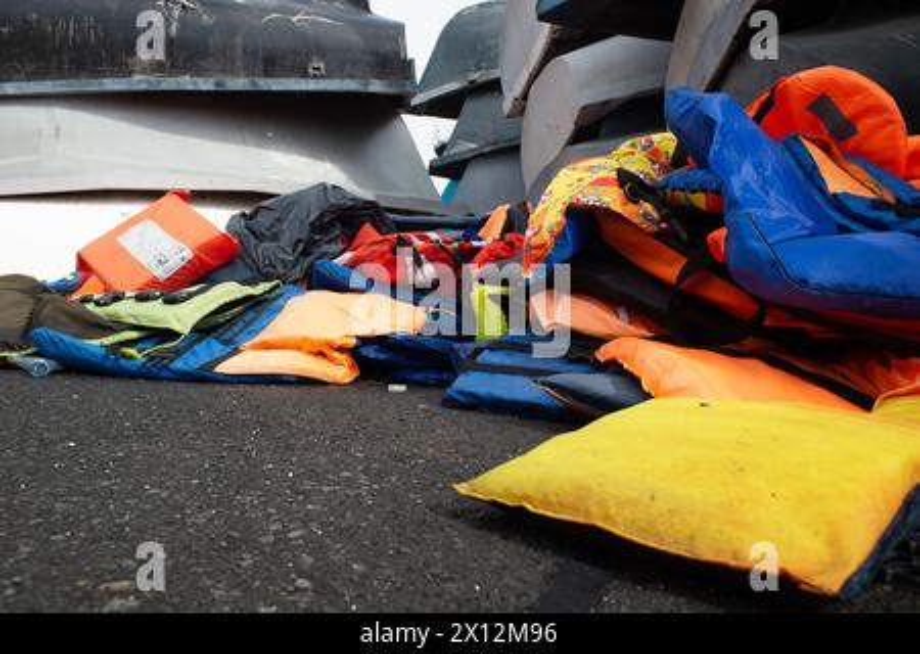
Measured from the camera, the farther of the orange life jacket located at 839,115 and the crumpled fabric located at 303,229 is the crumpled fabric.
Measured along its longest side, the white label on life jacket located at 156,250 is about 0.16 m.
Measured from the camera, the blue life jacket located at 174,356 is 2.19 m away.
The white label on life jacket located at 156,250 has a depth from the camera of 2.82 m.
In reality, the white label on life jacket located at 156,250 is 0.09 m wide.
